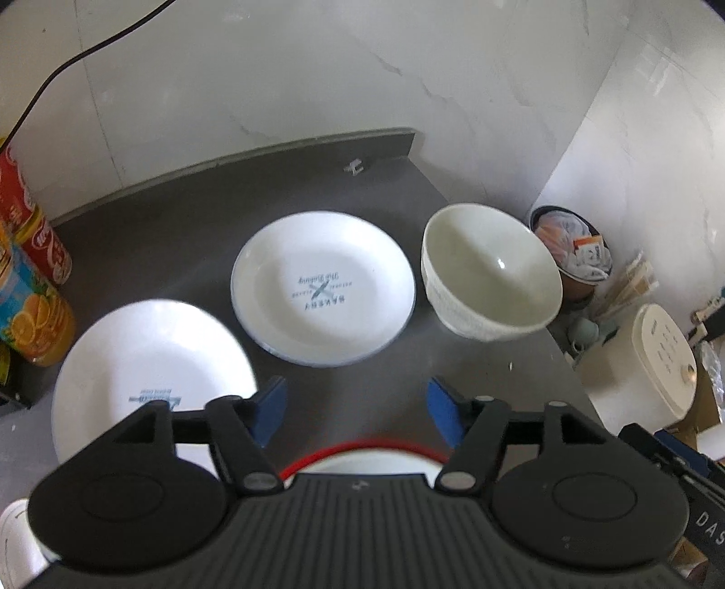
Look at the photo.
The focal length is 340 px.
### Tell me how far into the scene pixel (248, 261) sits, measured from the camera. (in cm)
I'd say 32 centimetres.

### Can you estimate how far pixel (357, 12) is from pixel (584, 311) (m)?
I'd say 0.78 metres.

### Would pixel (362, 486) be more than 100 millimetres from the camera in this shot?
no

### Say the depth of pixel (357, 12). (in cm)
Looks like 28 centimetres.

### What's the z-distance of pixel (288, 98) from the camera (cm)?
Close to 35 centimetres.

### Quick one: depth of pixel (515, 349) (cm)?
Pixel (515, 349) sits about 34 centimetres away.

